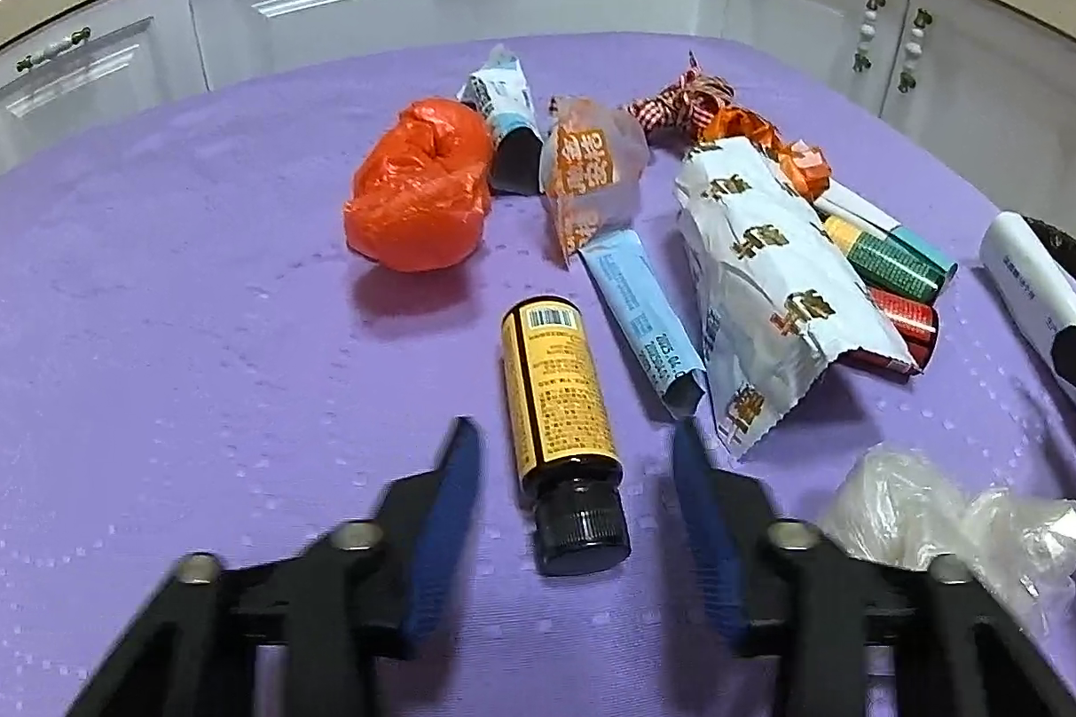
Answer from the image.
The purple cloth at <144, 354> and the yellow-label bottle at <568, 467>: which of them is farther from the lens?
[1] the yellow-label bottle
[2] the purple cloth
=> 2
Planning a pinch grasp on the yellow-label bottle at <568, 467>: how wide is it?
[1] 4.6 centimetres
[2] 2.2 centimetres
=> 2
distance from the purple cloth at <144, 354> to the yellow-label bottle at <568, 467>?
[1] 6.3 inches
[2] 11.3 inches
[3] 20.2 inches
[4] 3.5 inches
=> 1
